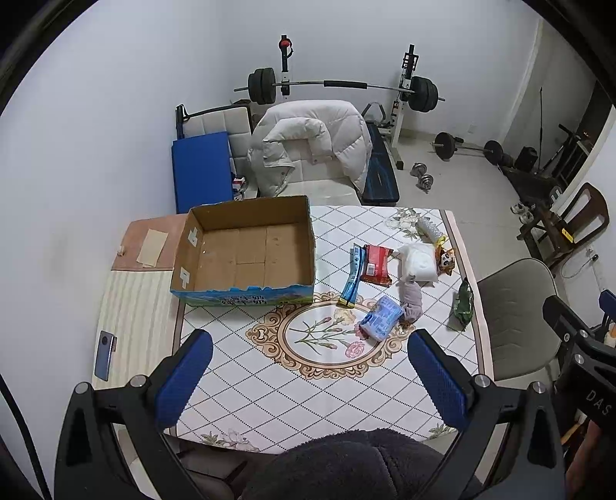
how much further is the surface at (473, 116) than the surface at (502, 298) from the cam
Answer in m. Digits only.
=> 1.15
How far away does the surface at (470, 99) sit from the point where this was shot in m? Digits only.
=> 1.60
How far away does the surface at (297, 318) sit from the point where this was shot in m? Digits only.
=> 0.56
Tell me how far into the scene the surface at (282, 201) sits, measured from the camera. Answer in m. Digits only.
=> 0.61
